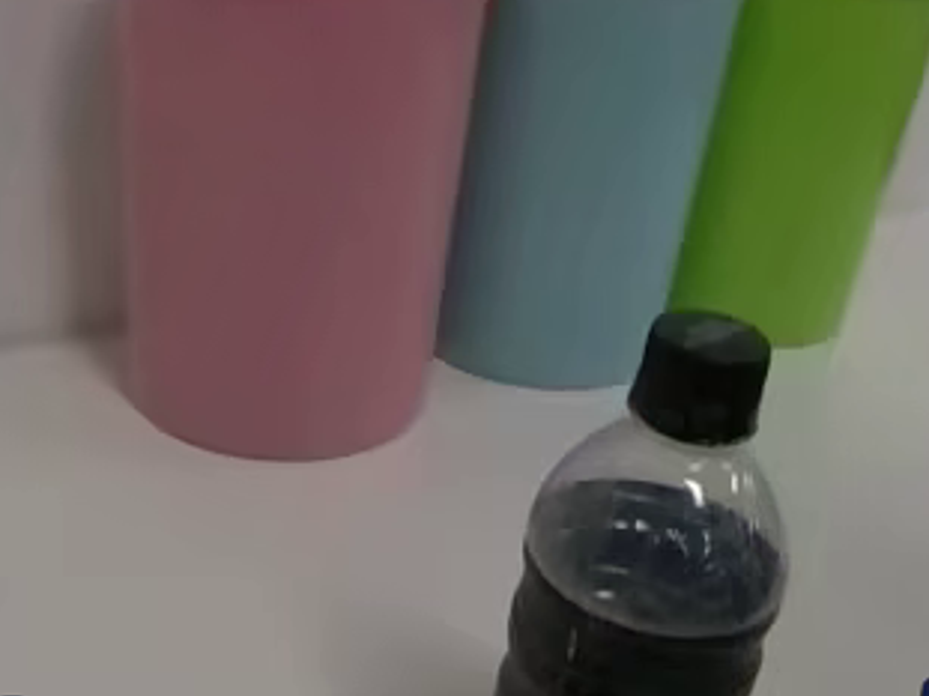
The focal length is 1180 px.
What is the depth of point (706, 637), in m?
0.285
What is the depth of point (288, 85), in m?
0.455
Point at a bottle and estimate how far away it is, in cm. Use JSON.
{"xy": [631, 637], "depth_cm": 28.5}
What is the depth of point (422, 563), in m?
0.494
